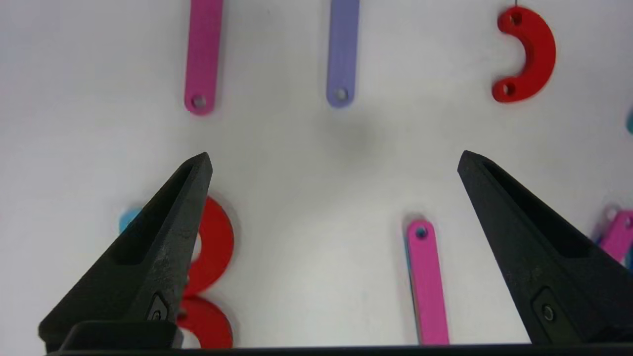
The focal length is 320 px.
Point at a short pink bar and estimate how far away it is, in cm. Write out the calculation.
Location: (202, 59)
Edge pixels: (187, 56), (218, 58)
Size in the image = √((218 - 187)² + (58 - 56)²) = 31 px
Physical size ≈ 1.9 cm
Distance from the camera = focal length × physical size / size in the image = 320 × 1.9 / 31 = 19.6 cm
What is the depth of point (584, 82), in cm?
24.7
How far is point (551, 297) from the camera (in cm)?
7.5
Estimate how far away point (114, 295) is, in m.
0.07
